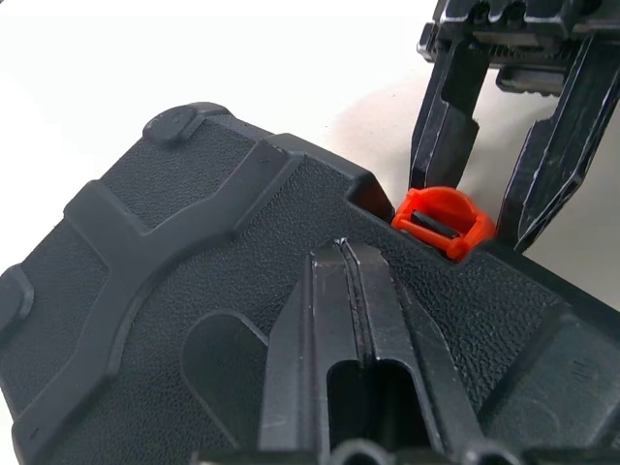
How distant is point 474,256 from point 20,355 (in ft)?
0.52

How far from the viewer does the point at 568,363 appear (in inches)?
3.16

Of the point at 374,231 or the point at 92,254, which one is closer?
the point at 374,231

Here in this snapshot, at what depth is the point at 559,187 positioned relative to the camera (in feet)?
0.34

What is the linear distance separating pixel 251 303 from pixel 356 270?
4.4 cm

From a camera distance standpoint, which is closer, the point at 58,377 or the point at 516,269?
the point at 516,269

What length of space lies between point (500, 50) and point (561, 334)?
0.306 feet

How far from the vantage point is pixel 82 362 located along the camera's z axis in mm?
122

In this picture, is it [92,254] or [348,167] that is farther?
[92,254]

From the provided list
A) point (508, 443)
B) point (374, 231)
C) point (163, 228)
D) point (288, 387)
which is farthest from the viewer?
point (163, 228)

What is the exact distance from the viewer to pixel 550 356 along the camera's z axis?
0.08 m

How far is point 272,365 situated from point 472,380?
0.05m

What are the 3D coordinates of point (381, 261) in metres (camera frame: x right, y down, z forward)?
(0.015, 0.006, 0.081)

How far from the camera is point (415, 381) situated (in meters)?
0.06

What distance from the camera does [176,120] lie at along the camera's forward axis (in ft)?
0.50

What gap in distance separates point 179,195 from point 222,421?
7.8cm

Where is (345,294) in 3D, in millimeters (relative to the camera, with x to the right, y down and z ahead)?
(6, 11, 70)

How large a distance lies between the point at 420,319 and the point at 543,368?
3.5 centimetres

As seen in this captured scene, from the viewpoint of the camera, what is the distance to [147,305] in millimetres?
122

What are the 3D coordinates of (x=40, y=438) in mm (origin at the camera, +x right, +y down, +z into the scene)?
(-83, 64, 117)

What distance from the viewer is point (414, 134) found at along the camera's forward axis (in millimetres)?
137

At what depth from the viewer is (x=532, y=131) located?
0.11m

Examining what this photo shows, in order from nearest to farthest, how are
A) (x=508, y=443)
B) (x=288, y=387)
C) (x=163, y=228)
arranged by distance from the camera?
(x=288, y=387)
(x=508, y=443)
(x=163, y=228)
